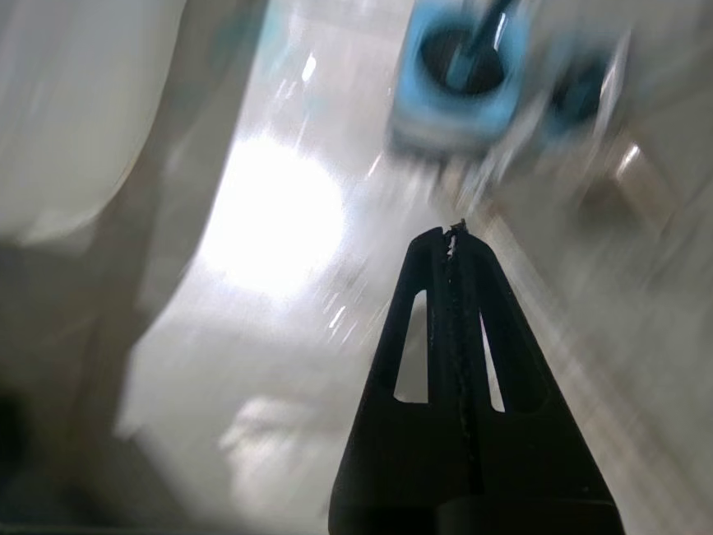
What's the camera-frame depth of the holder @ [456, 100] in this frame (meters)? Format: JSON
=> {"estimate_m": 0.42}
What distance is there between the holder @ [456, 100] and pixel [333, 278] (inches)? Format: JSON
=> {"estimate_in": 9}
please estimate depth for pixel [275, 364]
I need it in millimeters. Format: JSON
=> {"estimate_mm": 579}
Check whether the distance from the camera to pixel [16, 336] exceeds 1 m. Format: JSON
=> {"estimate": false}
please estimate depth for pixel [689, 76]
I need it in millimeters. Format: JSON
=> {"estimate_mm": 562}
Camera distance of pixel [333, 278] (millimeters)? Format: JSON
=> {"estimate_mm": 581}
